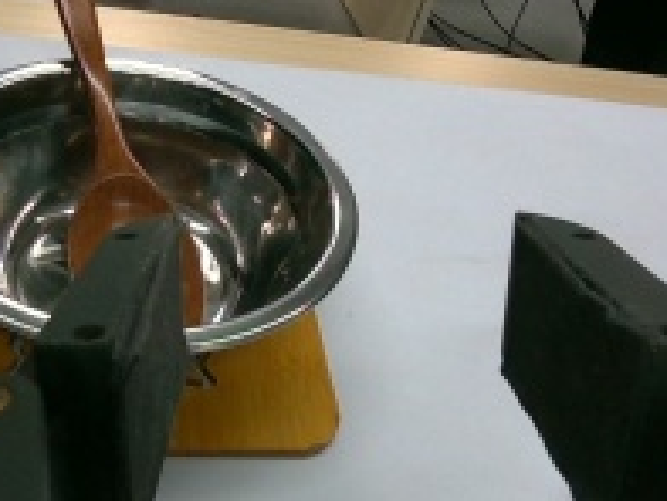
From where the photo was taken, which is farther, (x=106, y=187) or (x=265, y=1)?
(x=265, y=1)

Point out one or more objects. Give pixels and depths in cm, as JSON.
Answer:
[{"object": "brown spoon", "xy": [96, 86], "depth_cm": 24.8}, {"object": "steel bowl", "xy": [235, 201], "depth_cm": 26.5}]

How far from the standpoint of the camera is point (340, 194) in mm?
238

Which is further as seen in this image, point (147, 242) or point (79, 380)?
point (147, 242)

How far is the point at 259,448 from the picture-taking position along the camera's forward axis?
0.216 m

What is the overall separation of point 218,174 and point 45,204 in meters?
0.062

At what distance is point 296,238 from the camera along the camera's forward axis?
9.45 inches

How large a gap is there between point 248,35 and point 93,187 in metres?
0.255

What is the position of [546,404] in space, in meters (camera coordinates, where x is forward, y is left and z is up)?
(0.093, -0.026, -0.019)

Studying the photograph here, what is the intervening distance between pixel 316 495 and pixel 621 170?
27.6cm

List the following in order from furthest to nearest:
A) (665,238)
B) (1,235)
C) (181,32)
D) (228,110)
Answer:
(181,32)
(665,238)
(228,110)
(1,235)

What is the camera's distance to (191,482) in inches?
8.13

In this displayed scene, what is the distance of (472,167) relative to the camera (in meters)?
0.370

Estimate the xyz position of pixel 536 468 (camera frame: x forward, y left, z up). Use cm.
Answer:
(24.4, -6.5, -7.0)

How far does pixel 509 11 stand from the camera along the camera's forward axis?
2.389 m

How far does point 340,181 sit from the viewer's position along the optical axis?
243 millimetres

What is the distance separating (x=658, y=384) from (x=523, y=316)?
27 mm

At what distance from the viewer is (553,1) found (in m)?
2.558
